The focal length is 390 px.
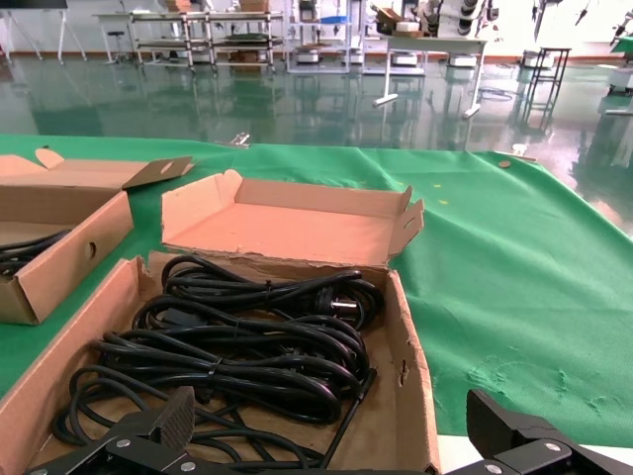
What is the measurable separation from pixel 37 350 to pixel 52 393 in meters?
0.089

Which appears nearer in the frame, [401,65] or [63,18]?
[401,65]

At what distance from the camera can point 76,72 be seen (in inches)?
179.83

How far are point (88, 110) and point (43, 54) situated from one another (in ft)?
9.152

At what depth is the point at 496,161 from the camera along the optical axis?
2.121ft

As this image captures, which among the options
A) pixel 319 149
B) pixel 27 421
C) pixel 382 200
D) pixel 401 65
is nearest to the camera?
pixel 27 421

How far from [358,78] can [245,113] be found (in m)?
1.462

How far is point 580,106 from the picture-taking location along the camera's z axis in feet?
10.614

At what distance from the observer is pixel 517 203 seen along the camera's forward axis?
53.2cm

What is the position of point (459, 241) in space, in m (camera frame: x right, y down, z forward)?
(0.165, 0.003, 0.454)

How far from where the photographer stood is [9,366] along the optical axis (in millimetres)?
305

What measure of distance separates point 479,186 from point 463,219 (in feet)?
0.358

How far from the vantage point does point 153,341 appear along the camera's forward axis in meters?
0.288

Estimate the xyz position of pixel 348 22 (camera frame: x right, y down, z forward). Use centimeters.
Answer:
(32.6, -235.5, 417.3)

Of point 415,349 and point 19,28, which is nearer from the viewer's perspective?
point 415,349

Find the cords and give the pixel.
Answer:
(247, 335)

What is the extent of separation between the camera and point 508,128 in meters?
2.813

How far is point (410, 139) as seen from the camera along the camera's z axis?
2665 mm
